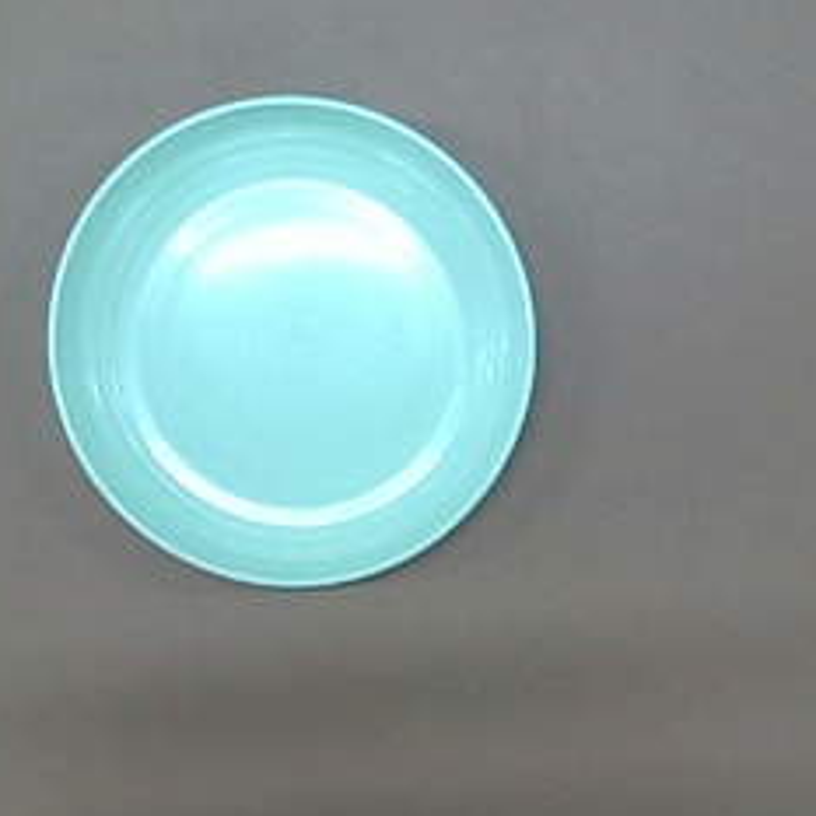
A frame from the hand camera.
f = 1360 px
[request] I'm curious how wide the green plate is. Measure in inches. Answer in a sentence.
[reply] It measures about 7.8 inches.
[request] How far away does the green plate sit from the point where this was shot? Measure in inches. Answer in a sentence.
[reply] The camera is 22.5 inches from the green plate.
